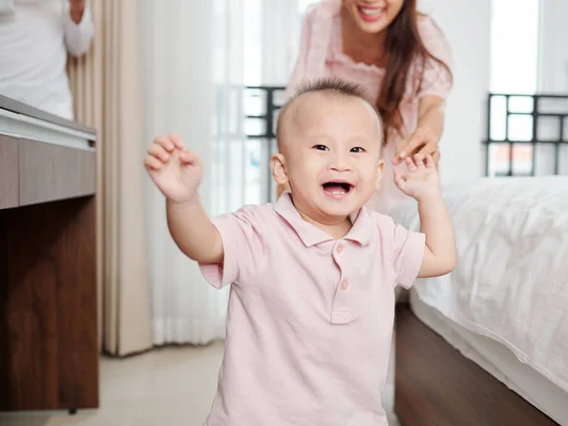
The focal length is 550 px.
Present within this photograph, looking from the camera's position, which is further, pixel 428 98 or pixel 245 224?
pixel 428 98

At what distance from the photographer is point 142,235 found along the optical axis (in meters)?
2.28

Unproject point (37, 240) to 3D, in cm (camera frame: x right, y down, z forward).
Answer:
(-74, 8, 167)

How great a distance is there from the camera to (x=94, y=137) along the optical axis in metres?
1.65

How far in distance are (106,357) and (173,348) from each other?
27cm

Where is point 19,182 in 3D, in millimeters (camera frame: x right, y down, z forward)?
(-482, -55, 1017)

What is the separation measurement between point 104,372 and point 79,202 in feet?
2.46

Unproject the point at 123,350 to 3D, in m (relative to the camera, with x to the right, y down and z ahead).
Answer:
(-0.65, 0.56, 2.25)

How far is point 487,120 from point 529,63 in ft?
1.45

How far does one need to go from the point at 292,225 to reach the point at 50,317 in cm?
118

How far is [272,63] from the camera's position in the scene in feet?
8.05

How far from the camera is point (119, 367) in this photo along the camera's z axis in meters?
2.15

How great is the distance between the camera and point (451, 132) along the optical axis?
272 centimetres

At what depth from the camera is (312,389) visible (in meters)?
0.77

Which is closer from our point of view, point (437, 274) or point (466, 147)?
point (437, 274)

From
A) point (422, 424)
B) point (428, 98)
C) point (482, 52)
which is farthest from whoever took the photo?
point (482, 52)

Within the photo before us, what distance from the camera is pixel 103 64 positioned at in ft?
7.49

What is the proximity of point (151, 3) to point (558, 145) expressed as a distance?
219 cm

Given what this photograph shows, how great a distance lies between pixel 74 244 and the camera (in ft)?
5.51

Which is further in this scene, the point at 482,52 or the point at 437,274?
the point at 482,52

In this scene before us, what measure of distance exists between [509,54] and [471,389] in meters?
2.38

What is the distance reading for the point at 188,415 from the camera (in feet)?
5.49

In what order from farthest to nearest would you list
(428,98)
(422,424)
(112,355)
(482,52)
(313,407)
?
(482,52), (112,355), (428,98), (422,424), (313,407)
